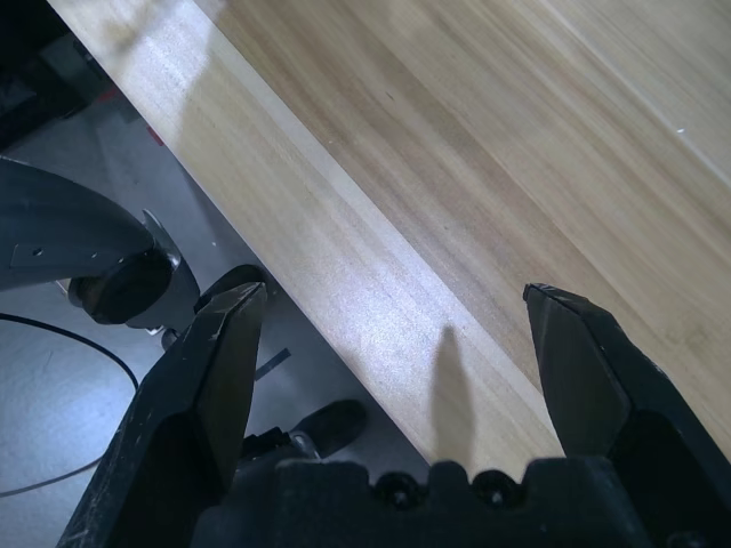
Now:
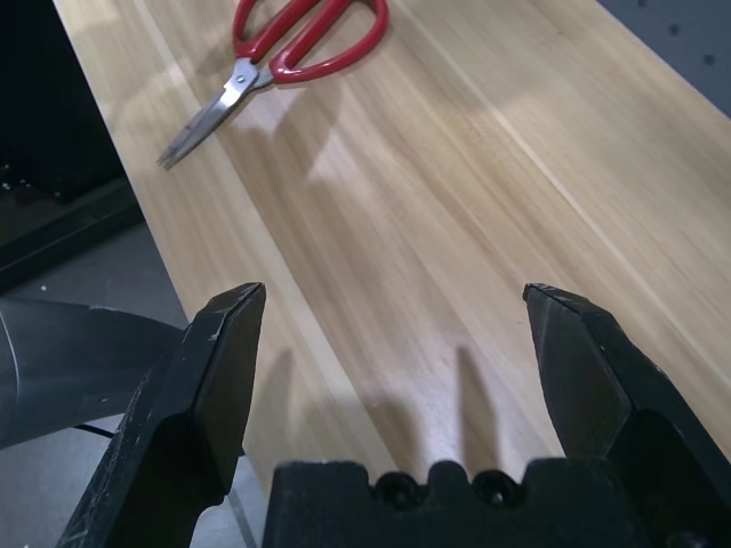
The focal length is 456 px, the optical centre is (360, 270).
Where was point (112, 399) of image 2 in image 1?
[45, 254]
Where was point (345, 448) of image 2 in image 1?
[310, 179]
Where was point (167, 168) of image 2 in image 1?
out of view
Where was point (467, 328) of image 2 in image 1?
[406, 63]
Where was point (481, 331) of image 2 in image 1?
[419, 65]
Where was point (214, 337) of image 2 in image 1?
on the gripper
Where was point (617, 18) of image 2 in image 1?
out of view
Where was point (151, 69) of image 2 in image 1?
out of view
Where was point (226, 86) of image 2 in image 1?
out of view
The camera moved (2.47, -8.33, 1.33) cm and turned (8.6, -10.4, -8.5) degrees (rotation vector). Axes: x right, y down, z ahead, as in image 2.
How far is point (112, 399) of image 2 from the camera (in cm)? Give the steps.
Same point in image 1: (45, 254)
Lens distortion: small
With the camera's turn undone = (45, 254) rotated by (-8.6, 10.4, 8.5) degrees = (155, 285)
Disparity in y = 285 - 399 = -114 px
Pixels from centre = 285 - 270 = 15 px
Depth = (focal length · move down - pixels from centre · move ahead) / disparity = (456 · (-8.33) - 15 · 1.33) / (-114) = (-3798.48 - 19.95) / (-114) = -3818.43 / (-114) = 33.5 cm
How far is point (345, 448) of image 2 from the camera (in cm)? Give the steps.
Same point in image 1: (310, 179)
Lens distortion: small
With the camera's turn undone = (310, 179) rotated by (-8.6, 10.4, 8.5) degrees = (402, 248)
Disparity in y = 248 - 448 = -200 px
Pixels from centre = 248 - 270 = -22 px
Depth = (focal length · move down - pixels from centre · move ahead) / disparity = (456 · (-8.33) - (-22) · 1.33) / (-200) = (-3798.48 - (-29.26)) / (-200) = -3769.22 / (-200) = 18.8 cm
